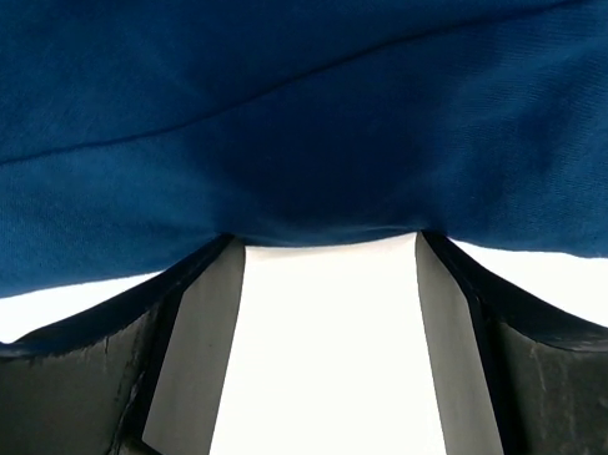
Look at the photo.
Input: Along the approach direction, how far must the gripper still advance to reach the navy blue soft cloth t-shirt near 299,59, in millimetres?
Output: 5 mm
